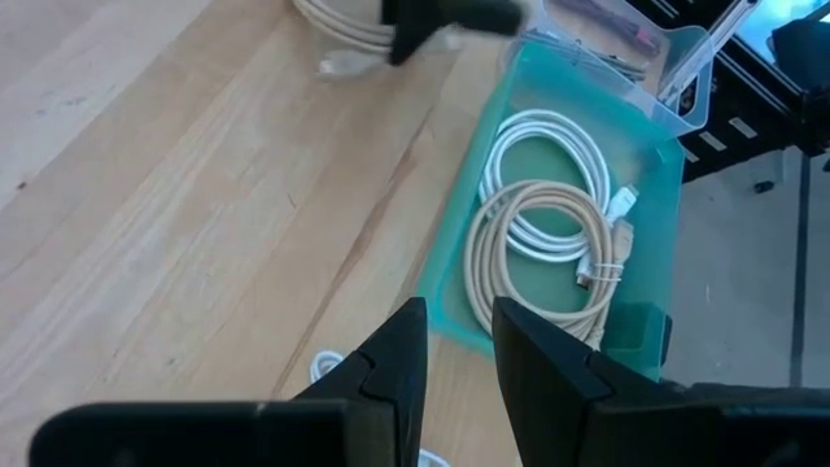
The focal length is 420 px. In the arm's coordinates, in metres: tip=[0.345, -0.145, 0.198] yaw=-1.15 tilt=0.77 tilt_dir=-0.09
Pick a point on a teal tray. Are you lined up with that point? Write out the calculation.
Teal tray: pixel (542, 83)
Going straight down, the gripper lands at: (308, 346)
Gap right in the picture ≈ 0.192 m
Gap up in the picture ≈ 0.243 m
Picture right, in the arm's axes = (cos(yaw), sin(yaw)) = (cos(-1.15), sin(-1.15)) = (0.408, -0.913)
Picture up, in the arm's axes = (-sin(yaw), cos(yaw)) = (0.913, 0.408)
Move = gap right * picture right + gap up * picture up = 0.192 * (0.408, -0.913) + 0.243 * (0.913, 0.408) = (0.300, -0.076) m
Target = tip + move = (0.345, -0.145) + (0.300, -0.076) = (0.645, -0.221) m
Length of the move = sqrt(0.300^2 + (-0.076)^2) = 0.309 m
Lined up (within 0.02 m)? 0.309 >= 0.02, so no
